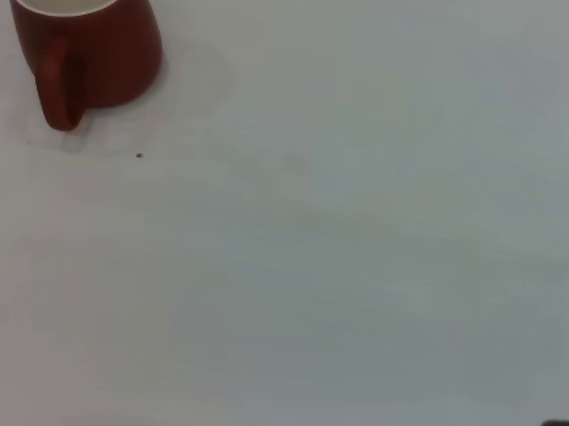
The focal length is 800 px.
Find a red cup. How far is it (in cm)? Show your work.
Location: (88, 34)
Endpoints: (23, 49), (150, 6)
Span in the image = √((150 - 23)² + (49 - 6)²) = 134 px
Physical span ≈ 8.8 cm
Depth = focal length × physical span / span in the image = 800 × 8.8 / 134 = 52.5 cm
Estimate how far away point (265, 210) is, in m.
0.538
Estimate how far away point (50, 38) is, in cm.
51.9
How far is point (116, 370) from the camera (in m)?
0.474
